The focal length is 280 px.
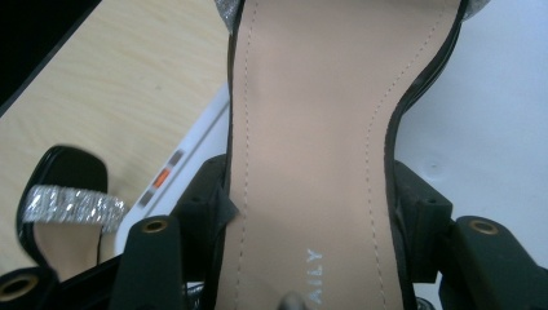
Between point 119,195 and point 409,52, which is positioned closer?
point 409,52

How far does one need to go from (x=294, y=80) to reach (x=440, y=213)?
0.06 m

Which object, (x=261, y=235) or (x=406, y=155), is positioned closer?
(x=261, y=235)

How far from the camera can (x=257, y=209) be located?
0.270ft

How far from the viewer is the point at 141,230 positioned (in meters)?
0.07

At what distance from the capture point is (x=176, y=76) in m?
0.37

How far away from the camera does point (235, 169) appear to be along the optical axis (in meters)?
0.09

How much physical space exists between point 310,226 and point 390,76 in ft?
0.19

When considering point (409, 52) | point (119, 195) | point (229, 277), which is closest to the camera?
point (229, 277)

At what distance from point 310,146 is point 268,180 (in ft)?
0.06

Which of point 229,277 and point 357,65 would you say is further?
point 357,65

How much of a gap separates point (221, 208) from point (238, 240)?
10 mm

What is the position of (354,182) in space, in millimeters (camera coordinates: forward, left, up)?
(85, -25, -9)

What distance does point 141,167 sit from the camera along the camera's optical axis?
341mm

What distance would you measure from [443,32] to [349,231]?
7.5cm

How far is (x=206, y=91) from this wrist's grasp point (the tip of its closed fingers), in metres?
0.28

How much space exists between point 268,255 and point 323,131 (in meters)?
0.04

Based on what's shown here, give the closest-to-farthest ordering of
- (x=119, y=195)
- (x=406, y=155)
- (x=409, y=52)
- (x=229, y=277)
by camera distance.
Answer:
(x=229, y=277) < (x=409, y=52) < (x=406, y=155) < (x=119, y=195)

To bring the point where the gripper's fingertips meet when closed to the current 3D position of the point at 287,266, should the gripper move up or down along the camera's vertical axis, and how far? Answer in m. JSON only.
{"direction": "down", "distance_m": 0.024}

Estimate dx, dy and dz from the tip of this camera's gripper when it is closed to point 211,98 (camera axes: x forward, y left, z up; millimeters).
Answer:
(240, 87, 77)

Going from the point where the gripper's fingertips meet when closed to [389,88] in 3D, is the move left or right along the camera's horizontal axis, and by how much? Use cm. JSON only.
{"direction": "right", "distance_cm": 3.0}

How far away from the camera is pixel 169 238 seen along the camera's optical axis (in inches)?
2.47

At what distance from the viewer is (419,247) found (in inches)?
2.92

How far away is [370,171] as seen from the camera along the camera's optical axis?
0.09 meters

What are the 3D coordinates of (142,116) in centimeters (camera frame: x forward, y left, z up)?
(35.8, 16.7, 4.8)

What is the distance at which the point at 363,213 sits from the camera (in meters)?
0.08

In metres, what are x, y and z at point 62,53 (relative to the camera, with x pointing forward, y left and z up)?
(0.403, 0.305, 0.146)
